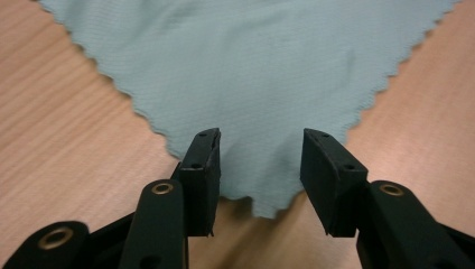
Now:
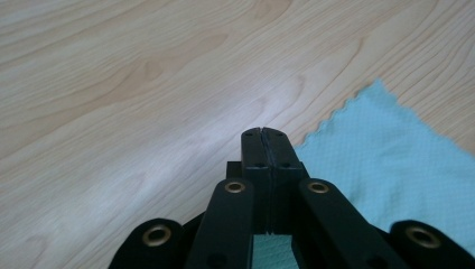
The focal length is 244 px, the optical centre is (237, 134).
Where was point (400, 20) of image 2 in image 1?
out of view
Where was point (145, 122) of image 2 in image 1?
out of view
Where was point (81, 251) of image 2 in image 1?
out of view
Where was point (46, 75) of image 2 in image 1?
out of view
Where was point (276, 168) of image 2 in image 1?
on the gripper
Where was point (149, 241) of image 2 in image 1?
on the gripper
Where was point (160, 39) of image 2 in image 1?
out of view
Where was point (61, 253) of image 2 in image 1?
out of view
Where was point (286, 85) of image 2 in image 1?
out of view
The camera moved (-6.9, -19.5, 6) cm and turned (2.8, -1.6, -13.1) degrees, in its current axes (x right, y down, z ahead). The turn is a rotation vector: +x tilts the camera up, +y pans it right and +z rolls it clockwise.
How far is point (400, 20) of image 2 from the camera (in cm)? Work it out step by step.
Same point in image 1: out of view, so can't triangulate
Depth ≈ 19.7 cm
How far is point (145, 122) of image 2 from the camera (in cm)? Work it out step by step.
Same point in image 1: out of view, so can't triangulate
Depth ≈ 14.1 cm
